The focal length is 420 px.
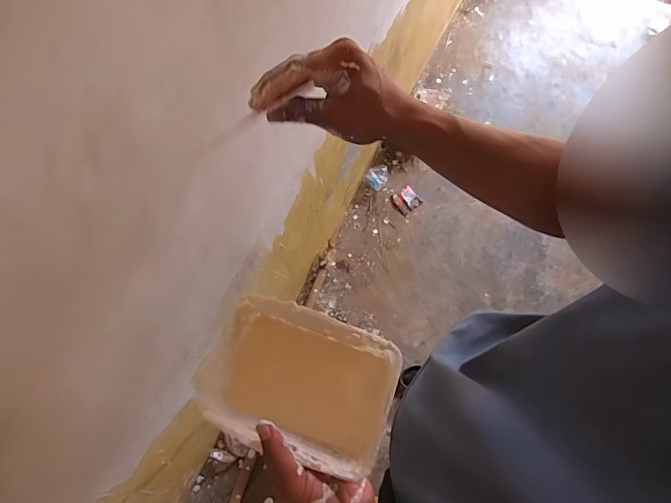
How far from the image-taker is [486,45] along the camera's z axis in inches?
66.40

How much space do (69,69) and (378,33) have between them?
79.0cm

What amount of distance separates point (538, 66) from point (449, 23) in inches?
14.91

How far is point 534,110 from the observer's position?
157.9 cm

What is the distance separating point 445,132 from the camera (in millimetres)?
372

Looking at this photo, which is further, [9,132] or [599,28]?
[599,28]

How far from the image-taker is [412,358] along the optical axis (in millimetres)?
1312

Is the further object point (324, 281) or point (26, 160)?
point (324, 281)

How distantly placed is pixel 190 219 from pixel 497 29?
1.635 meters

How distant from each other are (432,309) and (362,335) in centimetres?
103.7

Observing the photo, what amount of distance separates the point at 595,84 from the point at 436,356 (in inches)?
64.43

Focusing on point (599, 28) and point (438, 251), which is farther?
point (599, 28)

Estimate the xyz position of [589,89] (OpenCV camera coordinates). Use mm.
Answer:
(1004, -642, 1657)

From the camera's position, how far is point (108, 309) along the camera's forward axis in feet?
1.729

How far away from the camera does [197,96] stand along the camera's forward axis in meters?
0.527

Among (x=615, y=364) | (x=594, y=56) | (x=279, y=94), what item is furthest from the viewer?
(x=594, y=56)

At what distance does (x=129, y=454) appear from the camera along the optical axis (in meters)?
0.783

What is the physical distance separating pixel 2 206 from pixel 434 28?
5.209ft

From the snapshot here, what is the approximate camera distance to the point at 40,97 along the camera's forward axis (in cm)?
37.7

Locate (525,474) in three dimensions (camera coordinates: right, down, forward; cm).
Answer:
(12.1, 14.2, 26.6)

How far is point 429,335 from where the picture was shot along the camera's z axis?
1343 millimetres

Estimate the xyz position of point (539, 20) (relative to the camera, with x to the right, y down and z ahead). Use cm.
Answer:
(79.3, -89.9, 163.1)

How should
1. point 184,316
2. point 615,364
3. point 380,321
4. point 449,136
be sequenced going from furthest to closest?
point 380,321 → point 184,316 → point 449,136 → point 615,364
